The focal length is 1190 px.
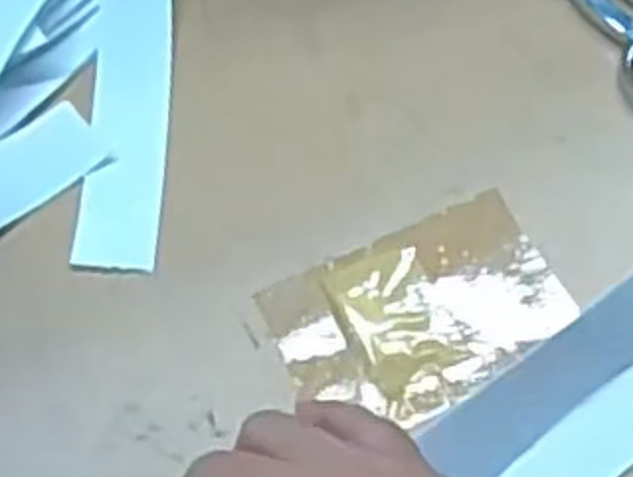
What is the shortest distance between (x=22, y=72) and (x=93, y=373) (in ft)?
0.44

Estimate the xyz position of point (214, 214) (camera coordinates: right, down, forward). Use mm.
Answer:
(-39, -9, 455)

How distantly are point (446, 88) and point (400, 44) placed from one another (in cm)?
2.9

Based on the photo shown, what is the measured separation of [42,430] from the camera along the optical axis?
0.41 meters

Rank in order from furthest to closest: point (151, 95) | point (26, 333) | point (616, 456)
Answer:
point (151, 95) > point (26, 333) > point (616, 456)

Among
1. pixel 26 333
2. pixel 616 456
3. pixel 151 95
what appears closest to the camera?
pixel 616 456

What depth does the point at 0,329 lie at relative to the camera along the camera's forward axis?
0.43 metres

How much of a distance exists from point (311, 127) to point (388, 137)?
0.103 feet

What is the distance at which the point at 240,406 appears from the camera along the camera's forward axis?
16.11 inches

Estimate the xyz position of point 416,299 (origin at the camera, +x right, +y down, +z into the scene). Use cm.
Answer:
(3.6, 2.2, 42.8)

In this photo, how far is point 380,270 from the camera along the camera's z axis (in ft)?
1.43

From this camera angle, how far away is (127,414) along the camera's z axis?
1.347 ft

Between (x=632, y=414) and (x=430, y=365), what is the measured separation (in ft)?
0.23

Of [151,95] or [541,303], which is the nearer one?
[541,303]

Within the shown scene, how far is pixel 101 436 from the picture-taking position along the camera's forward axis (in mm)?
407

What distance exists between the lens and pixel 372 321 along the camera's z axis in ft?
1.39

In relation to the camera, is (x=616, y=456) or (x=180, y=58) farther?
(x=180, y=58)

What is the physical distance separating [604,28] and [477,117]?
0.220ft

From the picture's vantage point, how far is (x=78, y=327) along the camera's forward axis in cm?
43.0

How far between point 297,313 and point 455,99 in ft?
0.38

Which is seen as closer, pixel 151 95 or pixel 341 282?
pixel 341 282

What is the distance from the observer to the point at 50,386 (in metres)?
0.42

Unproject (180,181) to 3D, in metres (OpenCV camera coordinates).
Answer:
(-0.053, -0.022, 0.465)
